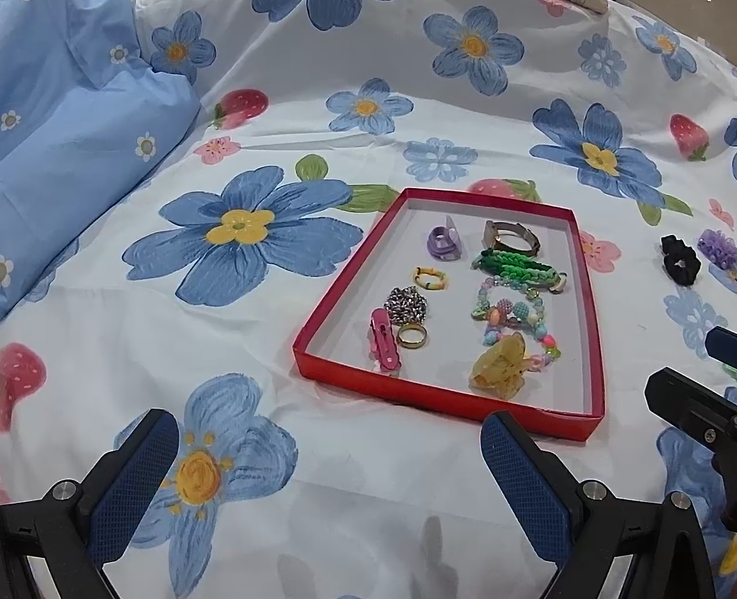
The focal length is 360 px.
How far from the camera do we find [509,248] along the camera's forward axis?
1.132 feet

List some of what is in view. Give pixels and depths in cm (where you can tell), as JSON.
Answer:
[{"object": "shallow red tray", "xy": [329, 310], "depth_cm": 29.0}, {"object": "gold ring", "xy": [411, 336]}, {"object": "black scrunchie", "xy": [678, 259]}, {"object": "folded light-blue quilt", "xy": [13, 158]}, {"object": "green braided band", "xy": [516, 272]}]

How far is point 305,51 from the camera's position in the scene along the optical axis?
20.77 inches

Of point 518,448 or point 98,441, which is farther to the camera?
point 98,441

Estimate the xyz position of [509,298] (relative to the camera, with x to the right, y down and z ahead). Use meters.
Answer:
(0.126, -0.002, 0.307)

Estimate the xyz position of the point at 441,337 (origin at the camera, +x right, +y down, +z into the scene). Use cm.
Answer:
(5.8, 2.9, 27.9)

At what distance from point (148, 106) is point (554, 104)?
722 millimetres

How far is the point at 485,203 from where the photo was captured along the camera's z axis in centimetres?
41.7

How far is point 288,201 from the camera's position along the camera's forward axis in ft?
1.446

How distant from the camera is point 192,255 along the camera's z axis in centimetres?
36.5

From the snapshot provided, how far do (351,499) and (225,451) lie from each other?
0.071m

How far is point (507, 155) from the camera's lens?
0.504 meters

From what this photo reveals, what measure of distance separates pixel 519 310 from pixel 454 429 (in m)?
0.121

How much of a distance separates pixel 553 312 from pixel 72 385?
41.8cm

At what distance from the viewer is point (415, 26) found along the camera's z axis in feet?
1.582

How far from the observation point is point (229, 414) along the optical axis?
188 millimetres

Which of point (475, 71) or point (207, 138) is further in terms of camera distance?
point (207, 138)

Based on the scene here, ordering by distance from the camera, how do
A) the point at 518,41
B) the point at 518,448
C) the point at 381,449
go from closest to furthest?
the point at 518,448 → the point at 381,449 → the point at 518,41
